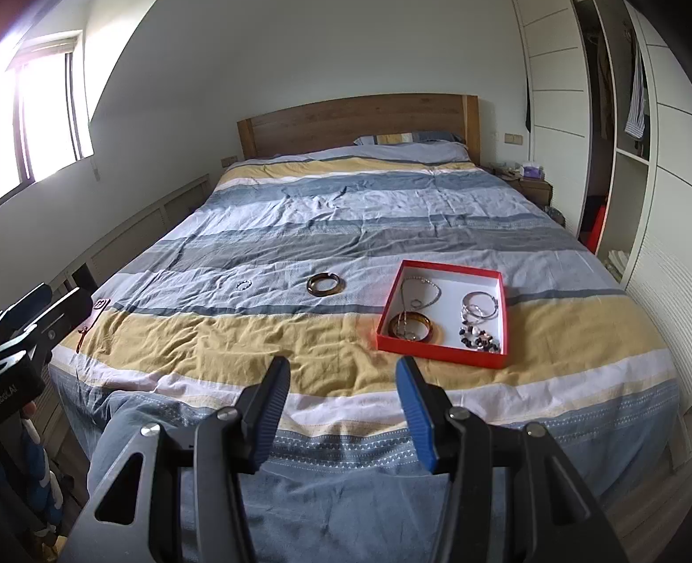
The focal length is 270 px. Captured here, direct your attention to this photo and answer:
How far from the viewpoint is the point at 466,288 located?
0.503 meters

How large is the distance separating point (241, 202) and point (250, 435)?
1.384 meters

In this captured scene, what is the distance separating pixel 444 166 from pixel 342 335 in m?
1.403

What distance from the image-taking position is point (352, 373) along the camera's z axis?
1.272ft

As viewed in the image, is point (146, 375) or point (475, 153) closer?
point (146, 375)

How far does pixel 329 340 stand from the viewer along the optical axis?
1.456 ft

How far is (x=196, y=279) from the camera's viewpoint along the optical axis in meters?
0.670

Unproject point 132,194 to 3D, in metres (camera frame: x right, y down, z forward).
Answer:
(-1.415, -0.598, 1.318)

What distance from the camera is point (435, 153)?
154.3 cm

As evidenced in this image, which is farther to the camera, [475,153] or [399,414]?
[475,153]

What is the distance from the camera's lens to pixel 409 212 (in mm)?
880

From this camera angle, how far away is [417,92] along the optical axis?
5.205 ft

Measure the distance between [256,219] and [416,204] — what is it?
24.19 inches

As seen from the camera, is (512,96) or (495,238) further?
(512,96)

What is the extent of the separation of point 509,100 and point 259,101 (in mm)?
1971

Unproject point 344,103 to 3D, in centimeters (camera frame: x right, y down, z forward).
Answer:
(-1.0, -130.5, 168.5)

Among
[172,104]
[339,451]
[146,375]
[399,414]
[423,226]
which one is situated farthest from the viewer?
[172,104]

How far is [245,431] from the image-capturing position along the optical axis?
0.067 m

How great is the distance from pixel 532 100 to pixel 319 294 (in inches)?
88.89

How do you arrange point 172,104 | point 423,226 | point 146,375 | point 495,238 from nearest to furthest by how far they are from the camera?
point 146,375, point 495,238, point 423,226, point 172,104

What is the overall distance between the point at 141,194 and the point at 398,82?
198.9 cm

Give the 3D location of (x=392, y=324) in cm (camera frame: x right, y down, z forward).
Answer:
(7.9, 7.2, 45.2)

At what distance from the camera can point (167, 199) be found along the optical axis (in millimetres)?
1677
